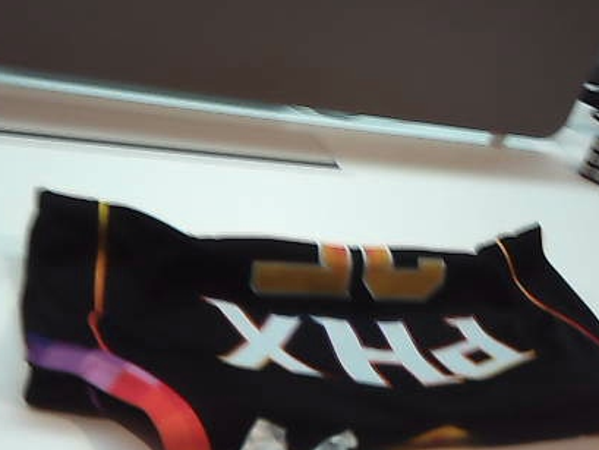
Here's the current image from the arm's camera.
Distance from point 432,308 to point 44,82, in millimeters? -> Looks like 501 mm.
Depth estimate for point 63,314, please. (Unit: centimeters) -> Roughly 36.6 cm from the viewpoint.
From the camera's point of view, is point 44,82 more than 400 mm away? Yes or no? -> Yes.
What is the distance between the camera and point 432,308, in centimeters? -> Close to 50.5 cm.
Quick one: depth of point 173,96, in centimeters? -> It's roughly 78.7 cm from the lens.
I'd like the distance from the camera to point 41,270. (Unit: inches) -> Somewhere near 16.3 in.
